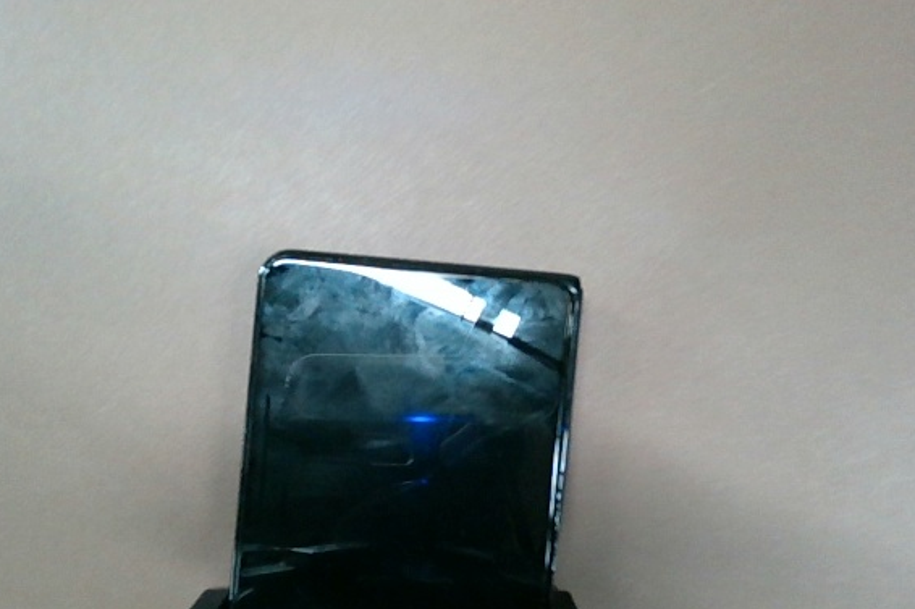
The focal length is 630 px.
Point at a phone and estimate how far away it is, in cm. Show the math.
Location: (413, 382)
Edge pixels: (240, 509), (555, 537)
Size in the image = √((555 - 240)² + (537 - 509)²) = 316 px
True size ≈ 7.1 cm
Depth = focal length × true size / size in the image = 630 × 7.1 / 316 = 14.2 cm
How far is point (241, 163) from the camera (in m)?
0.15
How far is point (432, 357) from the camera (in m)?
0.14
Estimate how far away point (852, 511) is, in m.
0.15
